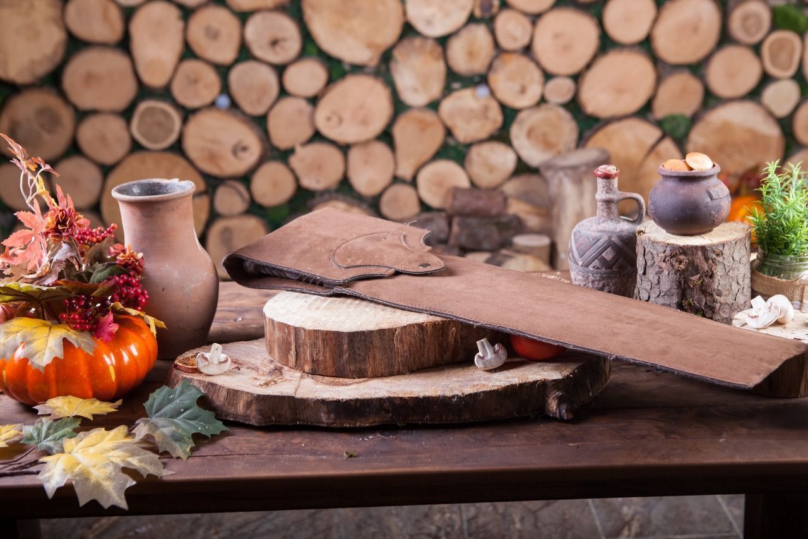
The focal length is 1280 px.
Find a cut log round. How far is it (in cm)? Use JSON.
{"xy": [362, 337], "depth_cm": 150.5}
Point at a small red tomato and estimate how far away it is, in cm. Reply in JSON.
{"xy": [535, 348], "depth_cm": 151.4}
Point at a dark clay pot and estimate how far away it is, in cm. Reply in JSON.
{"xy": [689, 201], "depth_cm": 161.4}
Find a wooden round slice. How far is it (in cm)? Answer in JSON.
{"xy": [738, 136], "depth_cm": 266.4}
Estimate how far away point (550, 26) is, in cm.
256.2
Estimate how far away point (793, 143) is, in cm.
268.5
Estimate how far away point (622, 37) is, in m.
2.58
